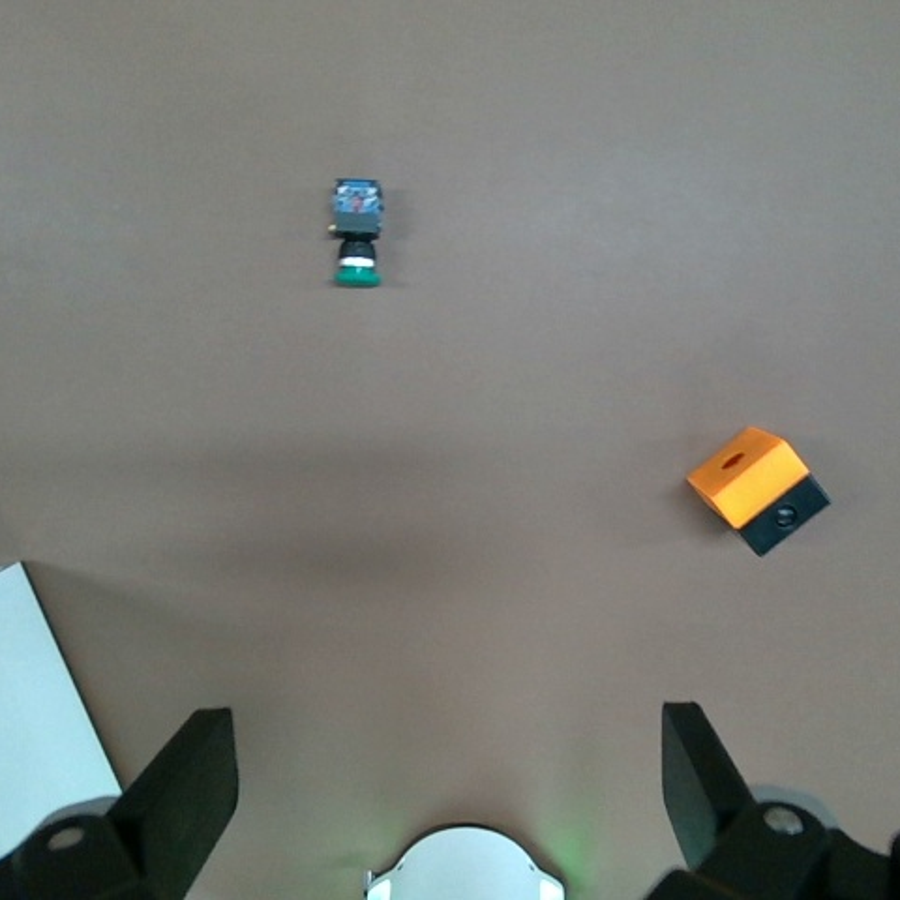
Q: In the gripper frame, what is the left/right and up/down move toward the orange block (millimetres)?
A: 213 to the right, 3 up
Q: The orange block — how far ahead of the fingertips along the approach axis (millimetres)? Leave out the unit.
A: 389
